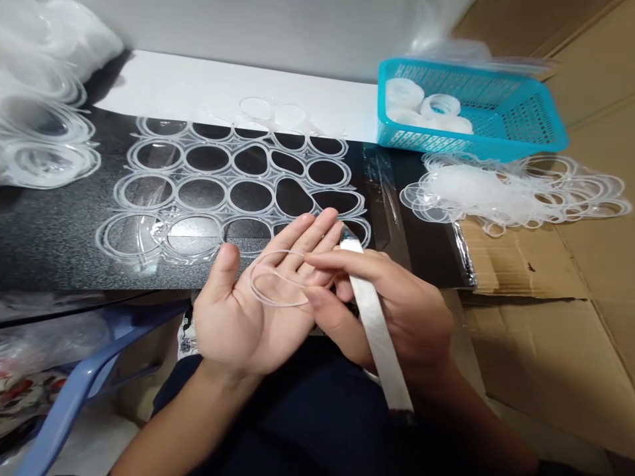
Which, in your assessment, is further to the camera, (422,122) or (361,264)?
(422,122)

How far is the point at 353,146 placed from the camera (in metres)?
0.333

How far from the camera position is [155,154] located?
25.7 cm

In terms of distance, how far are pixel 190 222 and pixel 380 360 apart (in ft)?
0.824

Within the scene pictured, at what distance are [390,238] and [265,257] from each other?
188 millimetres

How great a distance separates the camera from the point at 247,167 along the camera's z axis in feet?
0.926

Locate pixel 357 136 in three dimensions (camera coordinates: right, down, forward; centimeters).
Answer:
(6.5, -22.3, 33.9)

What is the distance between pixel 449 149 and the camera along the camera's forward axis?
1.093ft

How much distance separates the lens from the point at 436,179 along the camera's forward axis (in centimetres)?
32.0

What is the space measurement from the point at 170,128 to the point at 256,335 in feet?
1.182

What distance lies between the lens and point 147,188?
24.2 centimetres

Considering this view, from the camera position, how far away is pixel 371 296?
12.6cm

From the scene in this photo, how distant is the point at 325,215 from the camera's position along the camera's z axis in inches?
7.00

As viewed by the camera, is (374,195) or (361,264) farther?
(374,195)

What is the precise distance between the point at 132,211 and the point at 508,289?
49.7cm

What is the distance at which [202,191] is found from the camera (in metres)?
0.255

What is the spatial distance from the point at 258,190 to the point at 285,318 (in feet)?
0.686

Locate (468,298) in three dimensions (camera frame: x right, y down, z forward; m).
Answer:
(0.311, 0.167, 0.453)

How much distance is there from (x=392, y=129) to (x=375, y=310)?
320mm

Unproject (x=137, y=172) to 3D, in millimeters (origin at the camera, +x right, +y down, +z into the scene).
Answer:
(-228, -111, 244)
